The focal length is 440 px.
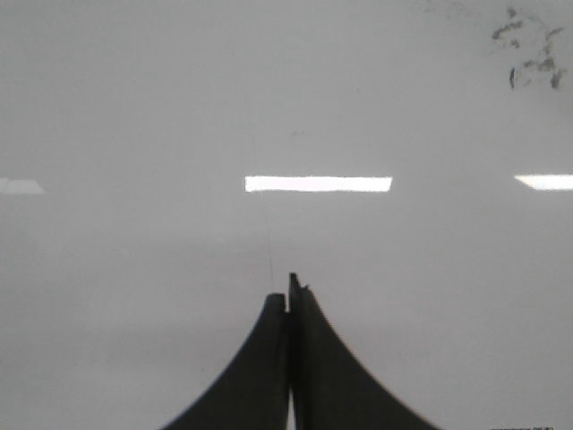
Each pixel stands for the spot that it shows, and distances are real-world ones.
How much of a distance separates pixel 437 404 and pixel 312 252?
13.1cm

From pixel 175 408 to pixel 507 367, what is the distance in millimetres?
225

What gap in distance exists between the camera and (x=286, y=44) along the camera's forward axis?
1.065ft

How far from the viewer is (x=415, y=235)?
1.019 ft

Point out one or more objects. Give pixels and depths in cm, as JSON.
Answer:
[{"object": "board", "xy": [134, 107], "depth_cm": 32.3}]

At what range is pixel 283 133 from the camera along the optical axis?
31.9 centimetres

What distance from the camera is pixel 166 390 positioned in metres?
0.300

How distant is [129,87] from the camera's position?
0.324 metres

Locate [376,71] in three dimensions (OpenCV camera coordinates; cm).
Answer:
(6.7, -9.7, 32.2)

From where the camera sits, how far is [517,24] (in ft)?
1.057

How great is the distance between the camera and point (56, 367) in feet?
0.991

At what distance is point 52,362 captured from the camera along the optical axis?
0.993 ft

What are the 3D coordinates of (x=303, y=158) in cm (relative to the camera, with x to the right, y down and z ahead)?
(1.4, -3.4, 31.7)

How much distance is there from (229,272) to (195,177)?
0.236 feet

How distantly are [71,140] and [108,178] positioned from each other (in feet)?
0.131
